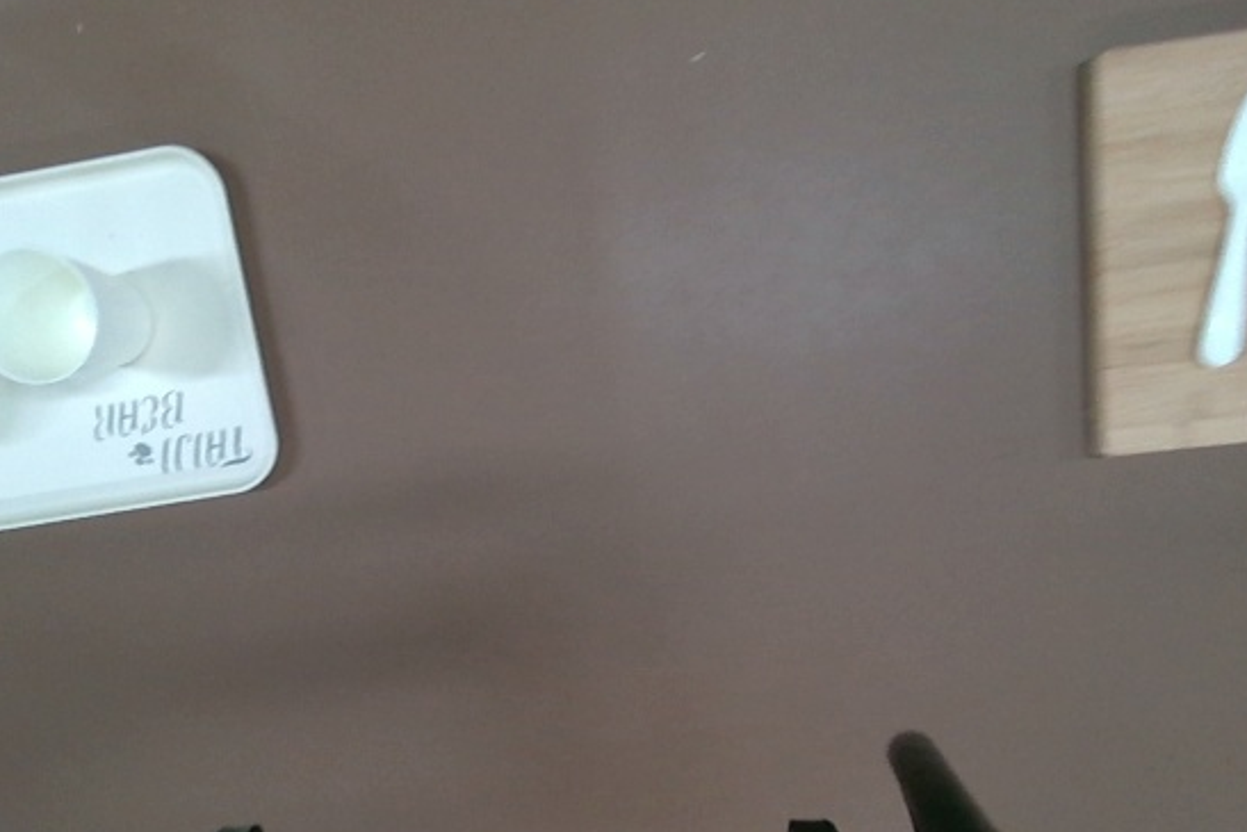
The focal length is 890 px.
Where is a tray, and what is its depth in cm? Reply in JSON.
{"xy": [80, 479], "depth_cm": 59.0}
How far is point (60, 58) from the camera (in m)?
0.547
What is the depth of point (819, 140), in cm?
53.6
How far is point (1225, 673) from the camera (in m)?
0.582
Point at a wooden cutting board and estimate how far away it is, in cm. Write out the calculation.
Position in the image: (1163, 260)
Opposite edges: (1195, 39), (1195, 447)
Span in pixels = 447 - 39 = 408 px
Physical span ≈ 23.8 cm
Distance = focal length × physical span / span in pixels = 890 × 23.8 / 408 = 51.9 cm
